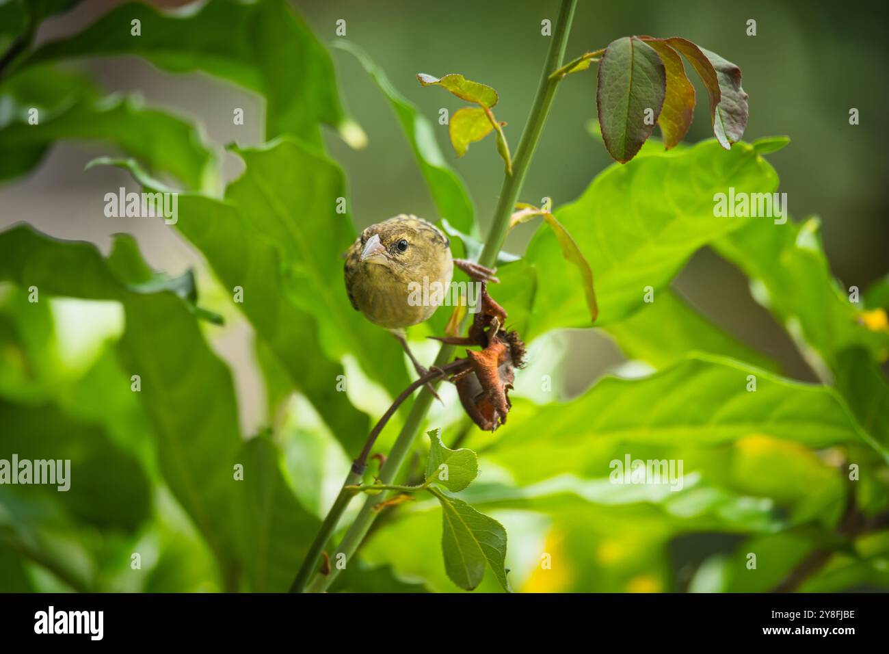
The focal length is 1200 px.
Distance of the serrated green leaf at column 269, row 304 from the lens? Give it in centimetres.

Close to 66.6 centimetres.

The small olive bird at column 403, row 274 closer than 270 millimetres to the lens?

no

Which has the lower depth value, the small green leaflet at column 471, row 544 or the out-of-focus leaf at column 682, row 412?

Looks like the small green leaflet.

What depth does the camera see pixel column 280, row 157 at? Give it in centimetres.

The depth is 65.1 centimetres.

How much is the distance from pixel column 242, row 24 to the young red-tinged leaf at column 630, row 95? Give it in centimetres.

That's roughly 44.6 centimetres.

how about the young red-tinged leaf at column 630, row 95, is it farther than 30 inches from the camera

no

